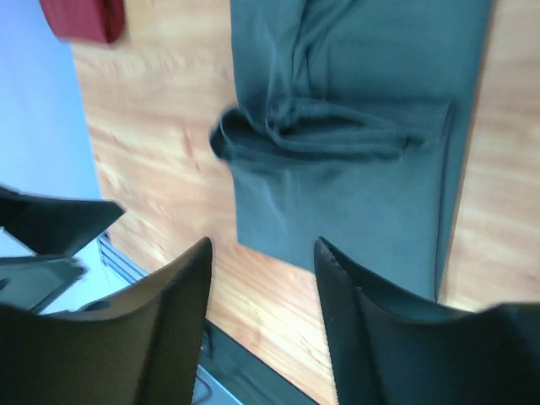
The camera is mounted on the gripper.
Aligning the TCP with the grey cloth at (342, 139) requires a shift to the right.
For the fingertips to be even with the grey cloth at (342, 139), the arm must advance 0.105 metres.
